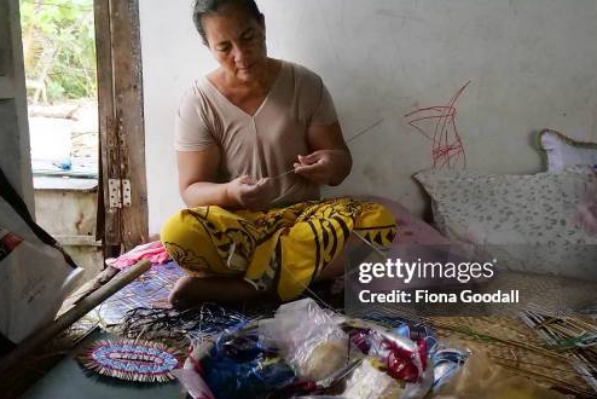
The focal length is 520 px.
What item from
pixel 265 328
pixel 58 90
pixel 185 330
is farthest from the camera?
pixel 58 90

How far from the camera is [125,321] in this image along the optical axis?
5.40 ft

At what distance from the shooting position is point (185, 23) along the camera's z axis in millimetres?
2168

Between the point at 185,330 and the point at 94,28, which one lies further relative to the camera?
the point at 94,28

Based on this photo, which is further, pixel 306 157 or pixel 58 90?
pixel 58 90

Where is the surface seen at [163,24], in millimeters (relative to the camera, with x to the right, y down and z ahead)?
(-572, -741, 2176)

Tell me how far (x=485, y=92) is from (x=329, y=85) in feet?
2.22

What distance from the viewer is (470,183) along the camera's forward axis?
2.22m

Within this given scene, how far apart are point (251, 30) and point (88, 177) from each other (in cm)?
133

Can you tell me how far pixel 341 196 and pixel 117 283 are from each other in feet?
3.71

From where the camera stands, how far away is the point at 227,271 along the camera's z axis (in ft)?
5.66

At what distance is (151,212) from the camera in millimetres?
2381

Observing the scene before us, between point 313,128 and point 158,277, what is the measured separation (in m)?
0.84

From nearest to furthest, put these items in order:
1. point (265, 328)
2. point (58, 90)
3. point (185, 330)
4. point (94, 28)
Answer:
point (265, 328) → point (185, 330) → point (94, 28) → point (58, 90)

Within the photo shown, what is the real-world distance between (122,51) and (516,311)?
185cm

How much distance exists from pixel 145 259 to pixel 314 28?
1175 millimetres

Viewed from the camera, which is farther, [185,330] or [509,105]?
[509,105]

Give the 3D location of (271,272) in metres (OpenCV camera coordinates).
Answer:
(-0.09, 0.25, 1.75)

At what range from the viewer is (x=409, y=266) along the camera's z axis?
6.31 feet

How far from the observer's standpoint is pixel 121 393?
1.22 metres

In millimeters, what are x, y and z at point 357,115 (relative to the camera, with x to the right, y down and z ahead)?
(257, -370, 2293)

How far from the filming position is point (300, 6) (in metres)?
2.16

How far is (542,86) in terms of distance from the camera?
7.50 ft
